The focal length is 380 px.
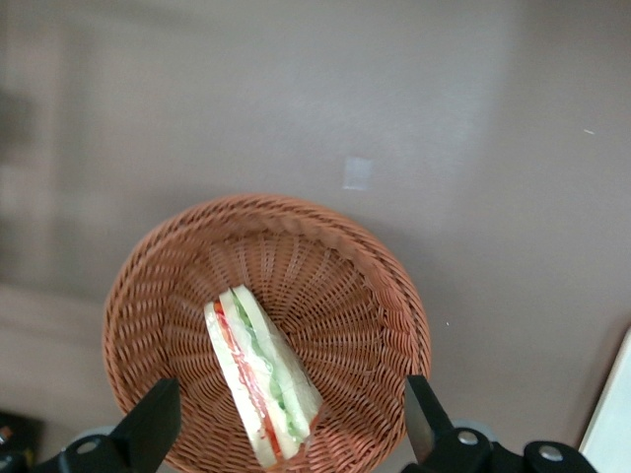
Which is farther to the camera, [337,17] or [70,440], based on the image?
[70,440]

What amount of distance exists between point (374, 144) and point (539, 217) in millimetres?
176

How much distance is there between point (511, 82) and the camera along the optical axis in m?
0.35

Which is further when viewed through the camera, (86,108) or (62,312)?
(62,312)

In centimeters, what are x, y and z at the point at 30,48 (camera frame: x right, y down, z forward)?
(-27.1, -18.2, 35.9)

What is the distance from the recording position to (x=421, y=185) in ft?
1.20

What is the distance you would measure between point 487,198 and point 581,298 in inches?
5.55

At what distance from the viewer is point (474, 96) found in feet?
1.16

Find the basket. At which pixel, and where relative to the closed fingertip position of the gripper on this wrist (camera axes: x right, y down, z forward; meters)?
[346, 295], offset (0.040, -0.001, 0.210)

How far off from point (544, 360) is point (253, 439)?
30.4 cm

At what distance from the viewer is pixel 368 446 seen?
360 millimetres

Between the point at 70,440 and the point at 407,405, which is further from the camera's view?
the point at 70,440

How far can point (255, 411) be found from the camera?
0.30 metres

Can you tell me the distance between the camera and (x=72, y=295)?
40.1 cm

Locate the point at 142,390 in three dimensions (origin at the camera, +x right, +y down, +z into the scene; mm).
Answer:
(-171, 144, 369)

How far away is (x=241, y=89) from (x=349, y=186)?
137 millimetres

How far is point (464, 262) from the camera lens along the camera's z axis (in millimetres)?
378

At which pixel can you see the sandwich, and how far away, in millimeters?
[257,375], 308 millimeters

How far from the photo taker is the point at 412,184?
1.205ft
